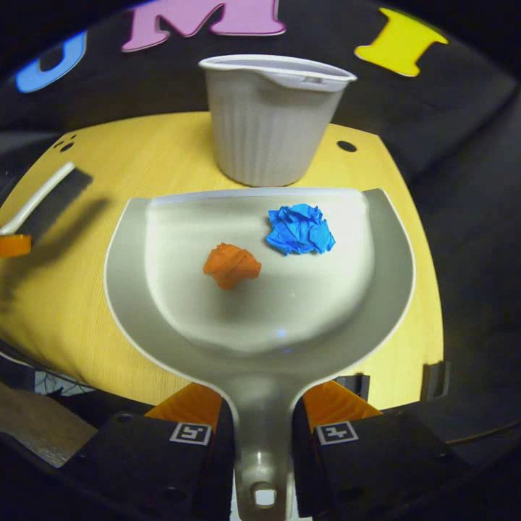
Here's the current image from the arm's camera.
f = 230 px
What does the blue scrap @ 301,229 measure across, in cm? 4.7 cm
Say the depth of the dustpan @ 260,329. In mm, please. 161 mm
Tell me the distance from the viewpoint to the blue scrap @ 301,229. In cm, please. 17.8 cm
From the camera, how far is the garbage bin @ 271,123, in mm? 237 mm
